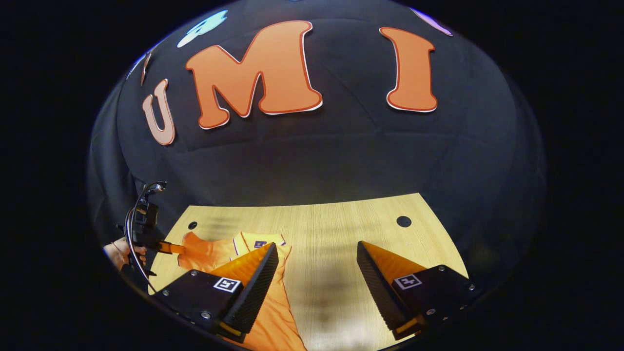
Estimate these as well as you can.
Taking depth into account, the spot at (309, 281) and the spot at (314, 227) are 20.4 cm apart.
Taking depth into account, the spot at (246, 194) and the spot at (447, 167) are 75.1 cm apart.
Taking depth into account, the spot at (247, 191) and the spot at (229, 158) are 15.9 cm apart.
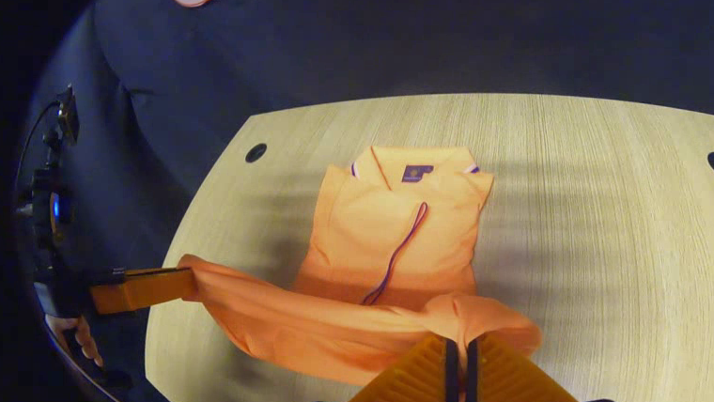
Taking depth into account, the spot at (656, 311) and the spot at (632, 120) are 35.1 cm apart.
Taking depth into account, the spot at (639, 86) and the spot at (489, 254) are 39.2 cm apart.
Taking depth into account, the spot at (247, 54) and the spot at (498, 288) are 63.6 cm apart.
